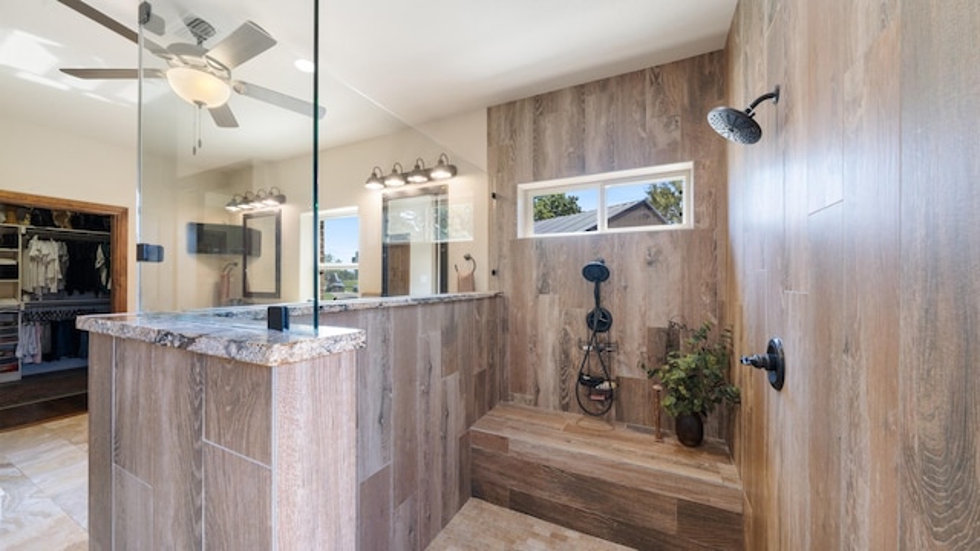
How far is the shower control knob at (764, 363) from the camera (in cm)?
118.6
